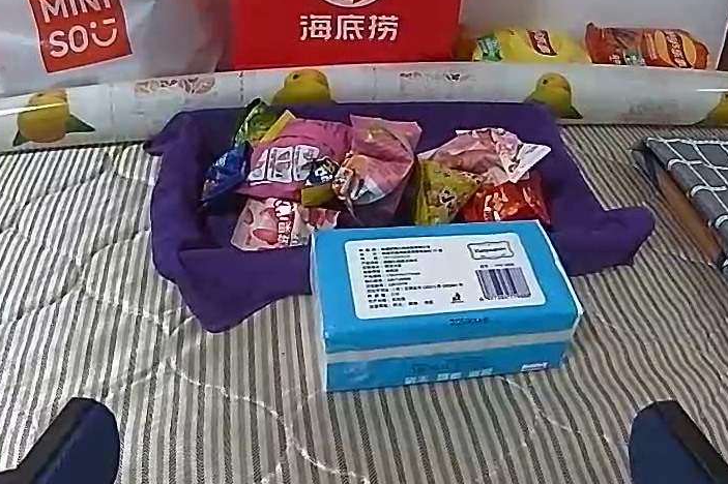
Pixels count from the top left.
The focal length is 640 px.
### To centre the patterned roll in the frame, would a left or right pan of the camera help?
right

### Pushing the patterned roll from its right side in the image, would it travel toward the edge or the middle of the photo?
the middle

